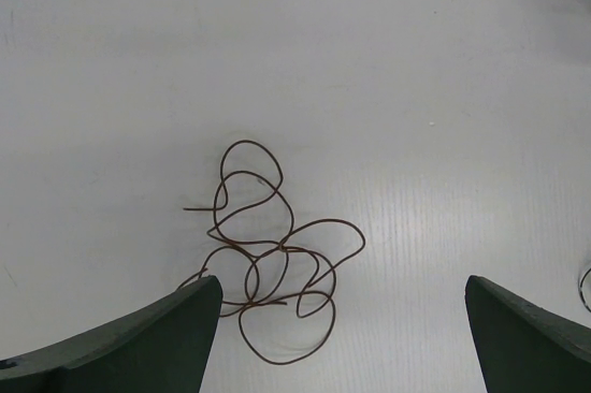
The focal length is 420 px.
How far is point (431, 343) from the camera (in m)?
0.328
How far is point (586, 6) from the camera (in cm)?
31.6
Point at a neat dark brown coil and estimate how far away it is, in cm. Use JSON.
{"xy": [323, 274], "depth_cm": 31.7}
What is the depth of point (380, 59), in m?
0.308
